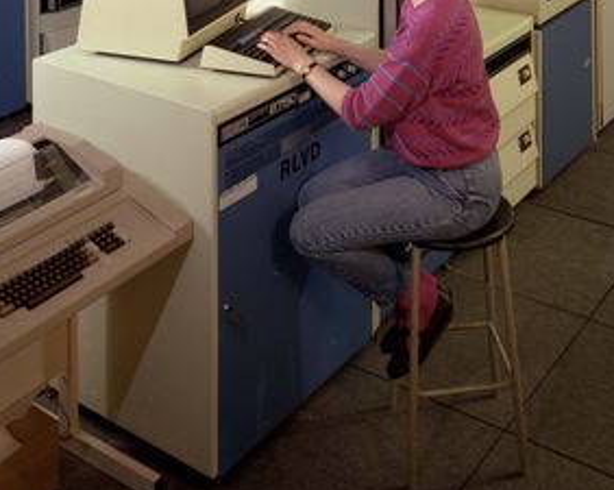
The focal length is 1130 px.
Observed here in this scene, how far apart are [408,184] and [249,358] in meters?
0.59

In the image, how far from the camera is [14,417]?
270 cm

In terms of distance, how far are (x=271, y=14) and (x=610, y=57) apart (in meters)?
2.38

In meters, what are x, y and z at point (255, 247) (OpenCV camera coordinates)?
(-0.12, 0.00, 2.75)

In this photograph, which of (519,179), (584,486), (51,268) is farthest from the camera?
(519,179)

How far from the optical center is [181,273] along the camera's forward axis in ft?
8.84

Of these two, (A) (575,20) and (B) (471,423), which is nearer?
(B) (471,423)

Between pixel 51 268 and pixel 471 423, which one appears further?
pixel 471 423

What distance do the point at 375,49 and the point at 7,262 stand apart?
44.6 inches

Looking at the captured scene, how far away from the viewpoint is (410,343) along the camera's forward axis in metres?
2.81

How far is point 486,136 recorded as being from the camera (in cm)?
271

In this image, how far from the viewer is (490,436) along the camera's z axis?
3.06 metres

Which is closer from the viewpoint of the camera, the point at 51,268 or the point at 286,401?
the point at 51,268

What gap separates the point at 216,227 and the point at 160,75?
1.34 ft

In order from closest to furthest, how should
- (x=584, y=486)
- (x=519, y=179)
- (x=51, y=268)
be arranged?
(x=51, y=268) < (x=584, y=486) < (x=519, y=179)

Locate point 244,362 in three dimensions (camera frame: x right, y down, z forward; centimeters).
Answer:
(-15, 29, 284)

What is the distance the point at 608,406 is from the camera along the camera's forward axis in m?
3.18

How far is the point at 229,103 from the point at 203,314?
1.68 feet

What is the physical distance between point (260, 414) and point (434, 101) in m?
0.93

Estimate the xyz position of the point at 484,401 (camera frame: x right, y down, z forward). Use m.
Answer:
(0.49, 0.43, 3.20)

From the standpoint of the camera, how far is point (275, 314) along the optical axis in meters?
2.90

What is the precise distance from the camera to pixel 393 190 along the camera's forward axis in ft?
8.89

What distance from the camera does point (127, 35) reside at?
2780 mm
